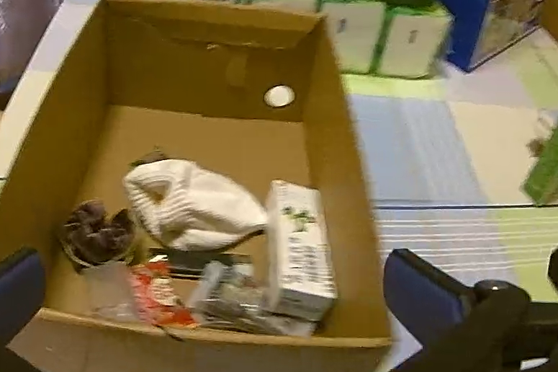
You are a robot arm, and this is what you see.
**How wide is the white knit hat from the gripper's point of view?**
2.7 inches.

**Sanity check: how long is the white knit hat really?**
4.3 inches.

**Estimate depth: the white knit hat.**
16.0 inches.

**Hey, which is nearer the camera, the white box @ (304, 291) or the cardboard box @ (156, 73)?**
The white box.

